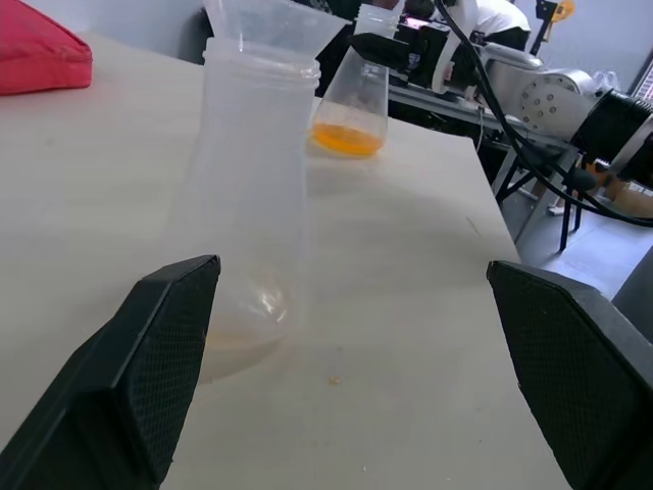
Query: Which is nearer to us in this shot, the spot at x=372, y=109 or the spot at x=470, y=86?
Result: the spot at x=470, y=86
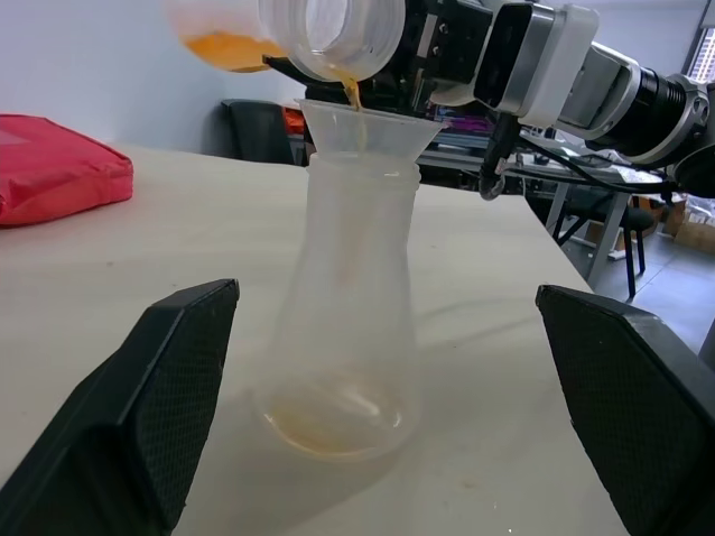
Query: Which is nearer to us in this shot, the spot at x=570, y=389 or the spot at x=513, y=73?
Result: the spot at x=570, y=389
